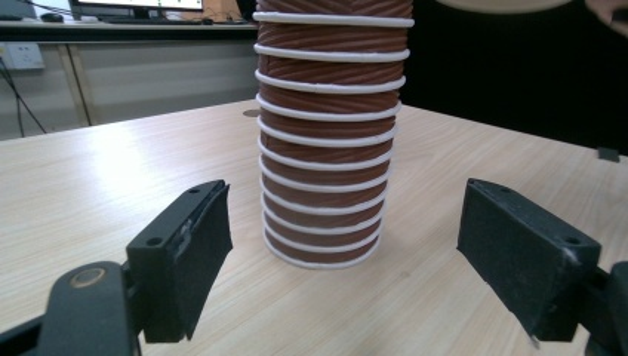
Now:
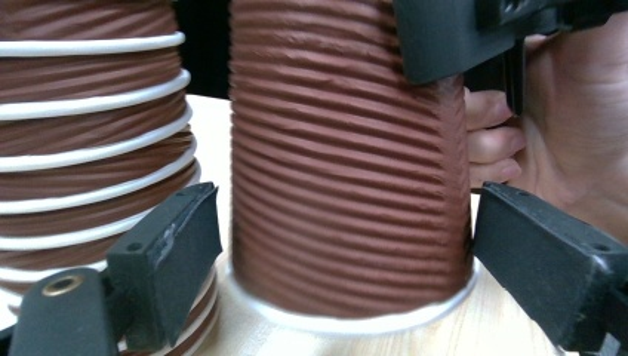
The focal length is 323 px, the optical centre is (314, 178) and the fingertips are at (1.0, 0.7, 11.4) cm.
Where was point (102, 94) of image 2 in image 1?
[360, 52]
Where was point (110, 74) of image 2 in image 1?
[367, 39]
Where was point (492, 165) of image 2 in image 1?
out of view
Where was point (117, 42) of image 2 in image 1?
[376, 19]
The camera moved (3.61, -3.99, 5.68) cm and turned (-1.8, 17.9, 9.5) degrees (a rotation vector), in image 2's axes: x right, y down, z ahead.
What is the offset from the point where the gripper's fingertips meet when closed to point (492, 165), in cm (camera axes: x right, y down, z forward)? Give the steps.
Same point in image 1: out of view, so can't triangulate
Estimated depth: about 16.1 cm
Right of the camera = (x - centre x) * depth / focal length = (492 - 314) * 16.1 / 323 = 8.9 cm
Down from the camera = (y - centre y) * depth / focal length = (165 - 178) * 16.1 / 323 = -0.6 cm
Offset = (right, down, depth) - fingertips = (8.9, -0.6, 16.1) - (1.0, 0.7, 11.4) = (7.9, -1.3, 4.7) cm
Between the fingers? no
